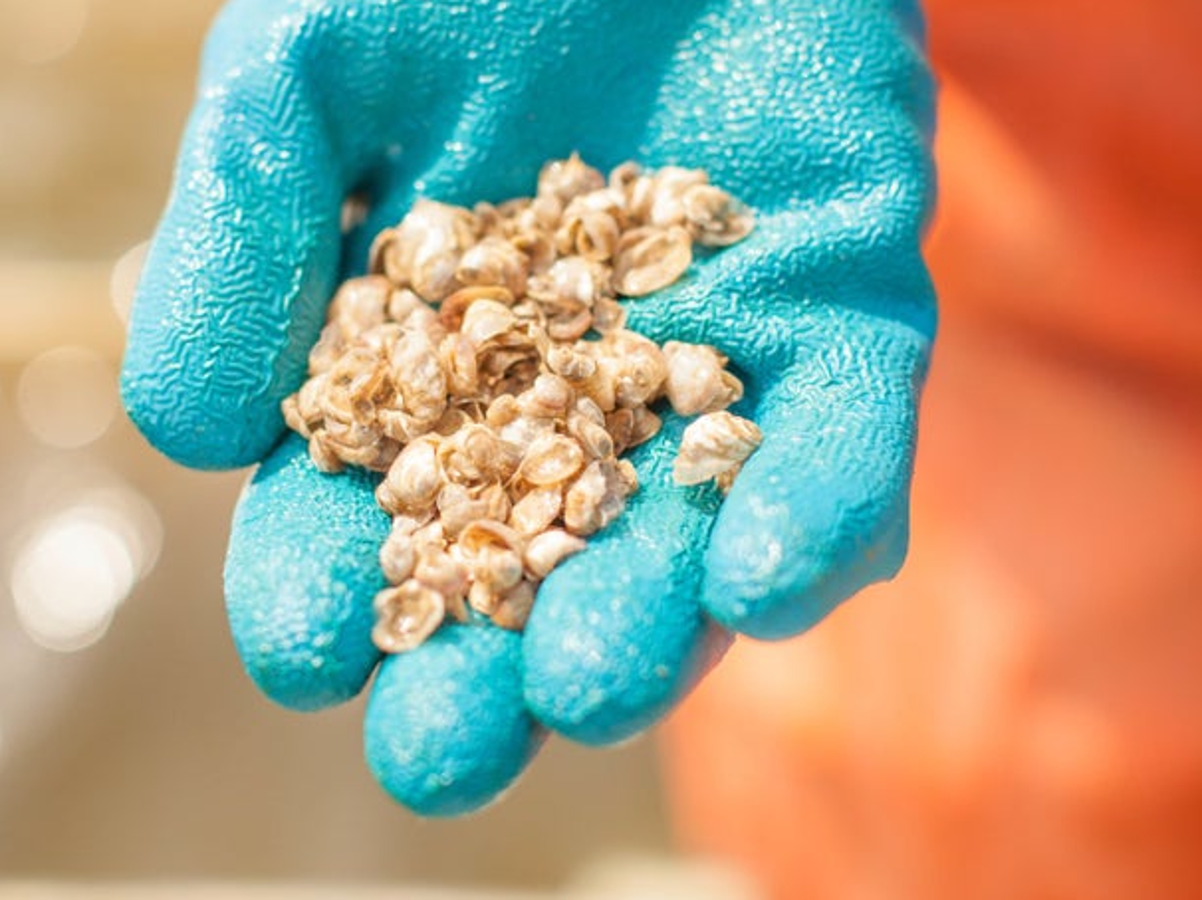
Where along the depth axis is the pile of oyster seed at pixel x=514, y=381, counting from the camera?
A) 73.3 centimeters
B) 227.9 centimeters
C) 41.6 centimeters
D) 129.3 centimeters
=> C)
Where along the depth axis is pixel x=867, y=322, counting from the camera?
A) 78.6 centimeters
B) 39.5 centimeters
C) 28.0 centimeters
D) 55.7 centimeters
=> B)
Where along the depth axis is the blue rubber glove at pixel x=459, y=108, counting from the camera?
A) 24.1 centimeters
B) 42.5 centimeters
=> B)
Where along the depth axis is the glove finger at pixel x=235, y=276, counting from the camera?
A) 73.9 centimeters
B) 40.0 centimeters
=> B)
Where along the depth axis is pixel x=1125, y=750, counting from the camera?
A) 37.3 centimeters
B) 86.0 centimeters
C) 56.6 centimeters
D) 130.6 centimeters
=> C)
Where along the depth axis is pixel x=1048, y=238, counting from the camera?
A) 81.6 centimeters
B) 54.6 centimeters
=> B)
